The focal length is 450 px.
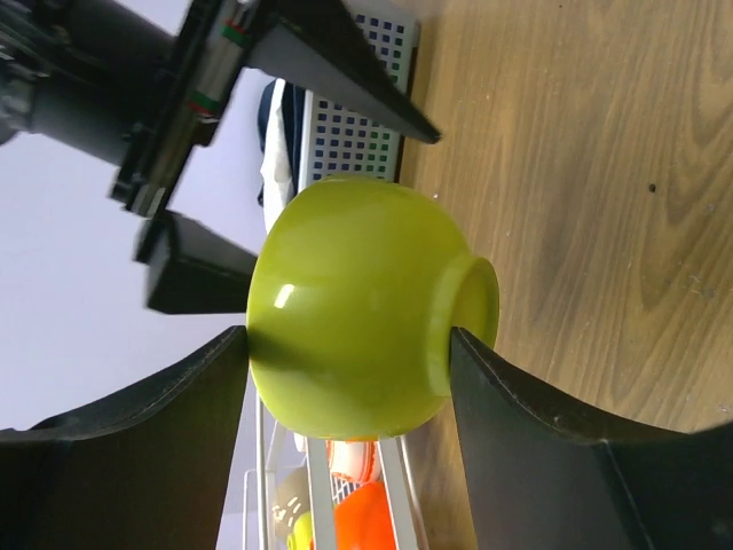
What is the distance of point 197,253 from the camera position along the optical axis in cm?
16.6

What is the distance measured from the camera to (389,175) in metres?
0.45

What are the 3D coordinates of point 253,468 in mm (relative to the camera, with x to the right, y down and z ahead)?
(-213, 345, 821)

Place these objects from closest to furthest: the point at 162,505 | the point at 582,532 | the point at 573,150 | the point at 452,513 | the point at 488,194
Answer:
the point at 582,532
the point at 162,505
the point at 573,150
the point at 488,194
the point at 452,513

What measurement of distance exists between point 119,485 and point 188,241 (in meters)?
0.12

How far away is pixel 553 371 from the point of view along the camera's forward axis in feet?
0.77

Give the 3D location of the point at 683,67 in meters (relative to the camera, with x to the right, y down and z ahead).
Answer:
(0.120, -0.082, 0.170)

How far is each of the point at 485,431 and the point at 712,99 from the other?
150 millimetres

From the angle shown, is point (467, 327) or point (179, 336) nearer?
point (467, 327)

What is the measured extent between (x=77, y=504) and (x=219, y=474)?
0.06 metres

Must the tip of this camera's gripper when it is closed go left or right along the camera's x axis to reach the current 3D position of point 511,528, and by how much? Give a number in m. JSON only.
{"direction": "right", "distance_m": 0.033}

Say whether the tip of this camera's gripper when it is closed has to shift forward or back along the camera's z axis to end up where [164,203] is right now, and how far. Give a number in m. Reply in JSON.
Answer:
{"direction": "forward", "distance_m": 0.039}

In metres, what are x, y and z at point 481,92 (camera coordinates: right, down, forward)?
(0.078, -0.131, 0.310)

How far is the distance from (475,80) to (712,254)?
0.21 m

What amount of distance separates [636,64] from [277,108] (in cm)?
29.3

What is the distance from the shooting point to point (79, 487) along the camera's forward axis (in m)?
0.06

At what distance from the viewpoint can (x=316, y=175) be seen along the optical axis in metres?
0.41

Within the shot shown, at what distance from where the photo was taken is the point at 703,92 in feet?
0.53

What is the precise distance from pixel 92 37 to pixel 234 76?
1.94 inches

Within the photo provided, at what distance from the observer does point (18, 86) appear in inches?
5.71

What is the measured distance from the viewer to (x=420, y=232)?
14.9 cm

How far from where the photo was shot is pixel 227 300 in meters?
0.17

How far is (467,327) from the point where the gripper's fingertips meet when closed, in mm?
42

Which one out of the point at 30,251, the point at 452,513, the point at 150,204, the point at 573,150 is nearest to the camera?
the point at 150,204

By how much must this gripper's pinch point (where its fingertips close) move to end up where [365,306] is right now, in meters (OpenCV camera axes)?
(0.005, -0.011, -0.013)

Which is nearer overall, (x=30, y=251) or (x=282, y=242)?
(x=282, y=242)

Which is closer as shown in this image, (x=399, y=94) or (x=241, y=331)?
(x=241, y=331)
